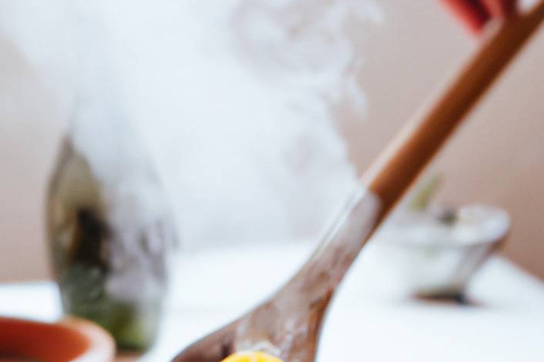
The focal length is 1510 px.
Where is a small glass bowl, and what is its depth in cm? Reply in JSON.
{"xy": [442, 247], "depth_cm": 113.6}
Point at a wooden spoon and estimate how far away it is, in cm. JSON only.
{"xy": [351, 230], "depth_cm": 82.8}
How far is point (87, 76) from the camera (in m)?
0.960
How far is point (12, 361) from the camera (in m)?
0.879
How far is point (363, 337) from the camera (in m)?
1.066
